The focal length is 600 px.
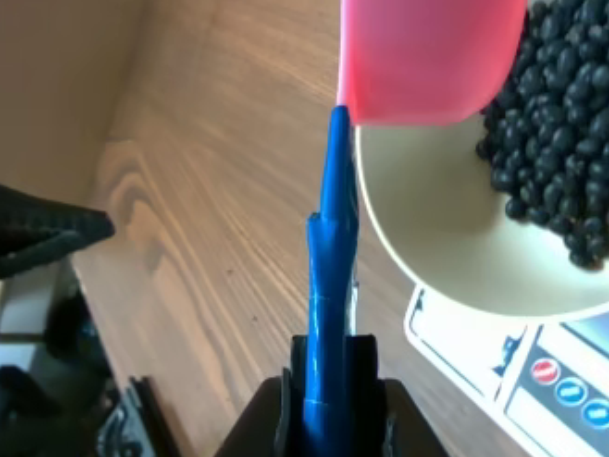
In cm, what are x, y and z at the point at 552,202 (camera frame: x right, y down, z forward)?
(10.0, -1.0, 23.5)

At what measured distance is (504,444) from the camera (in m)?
0.300

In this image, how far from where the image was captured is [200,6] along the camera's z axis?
0.699 metres

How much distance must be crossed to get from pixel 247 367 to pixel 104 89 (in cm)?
56.0

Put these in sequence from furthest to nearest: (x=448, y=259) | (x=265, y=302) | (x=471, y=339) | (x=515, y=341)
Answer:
1. (x=265, y=302)
2. (x=471, y=339)
3. (x=515, y=341)
4. (x=448, y=259)

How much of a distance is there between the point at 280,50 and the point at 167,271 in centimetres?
27.3

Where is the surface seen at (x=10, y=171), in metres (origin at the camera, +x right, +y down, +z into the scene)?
(-0.424, -0.084, 0.883)

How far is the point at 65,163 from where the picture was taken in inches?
35.97

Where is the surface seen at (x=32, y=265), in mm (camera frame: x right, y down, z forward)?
(-131, 17, 298)

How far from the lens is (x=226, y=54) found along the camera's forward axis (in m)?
0.618

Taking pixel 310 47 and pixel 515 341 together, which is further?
pixel 310 47

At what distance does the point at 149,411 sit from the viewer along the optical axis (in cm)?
62.9

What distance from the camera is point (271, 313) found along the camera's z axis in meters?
0.485

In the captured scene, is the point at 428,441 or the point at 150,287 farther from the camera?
the point at 150,287

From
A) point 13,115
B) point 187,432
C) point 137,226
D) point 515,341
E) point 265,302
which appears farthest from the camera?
point 13,115

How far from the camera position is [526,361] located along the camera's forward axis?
0.274m

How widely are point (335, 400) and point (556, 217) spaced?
0.187 meters

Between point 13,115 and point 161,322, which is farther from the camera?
point 13,115

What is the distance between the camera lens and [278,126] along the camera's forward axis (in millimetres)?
515

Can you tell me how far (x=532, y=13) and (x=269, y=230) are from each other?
299 millimetres

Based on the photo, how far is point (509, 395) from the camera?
0.920ft

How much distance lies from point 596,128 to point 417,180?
7.8 centimetres

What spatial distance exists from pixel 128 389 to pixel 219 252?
0.206 m
